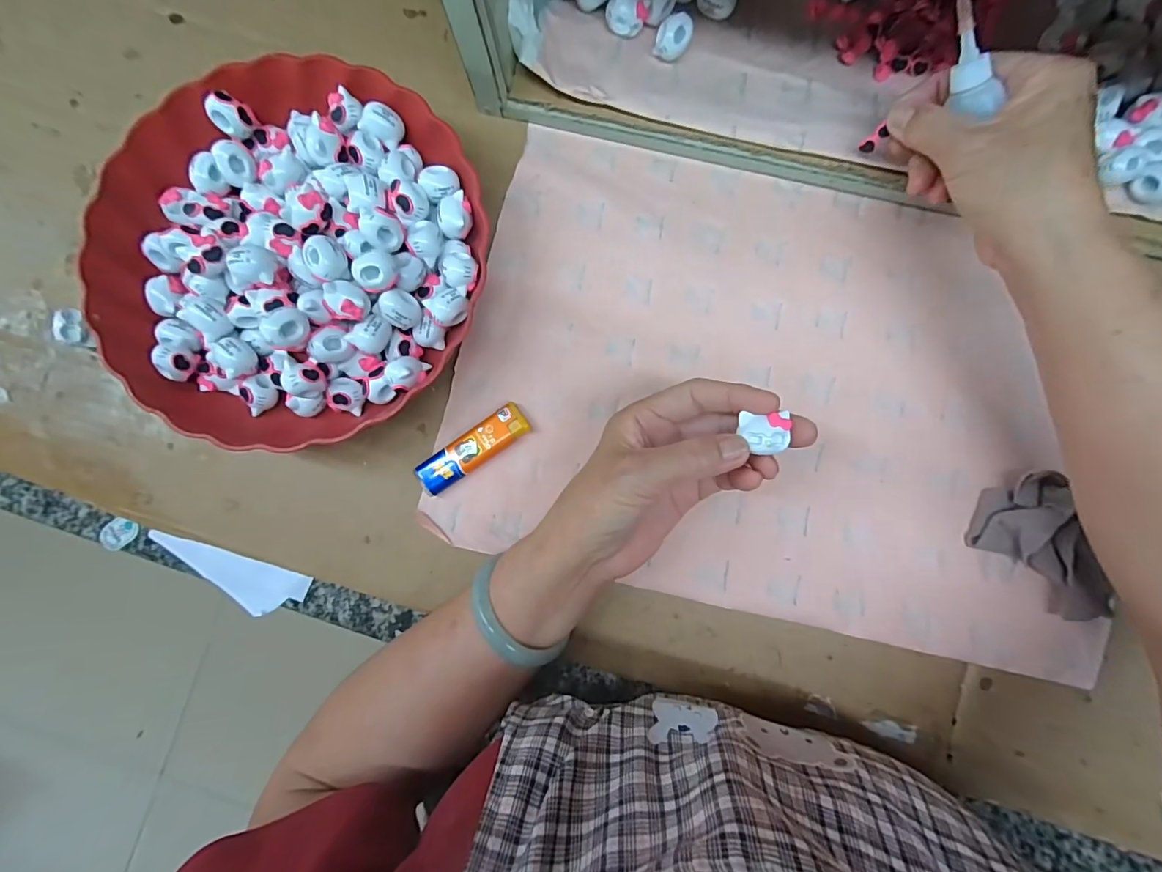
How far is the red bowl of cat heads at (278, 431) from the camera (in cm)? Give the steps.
Endpoints: (79, 249), (489, 247)
Real size ≈ 26.2 cm
Size in the image = √((489 − 79)² + (249 − 247)²) = 410 px
Focal length ≈ 490 px
Distance from the camera = focal length × real size / size in the image = 490 × 26.2 / 410 = 31.3 cm
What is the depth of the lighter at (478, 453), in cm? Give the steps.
Endpoints: (421, 484), (523, 413)
Real size ≈ 8.2 cm
Size in the image = √((523 − 421)² + (484 − 413)²) = 124 px
Distance from the camera = focal length × real size / size in the image = 490 × 8.2 / 124 = 32.4 cm
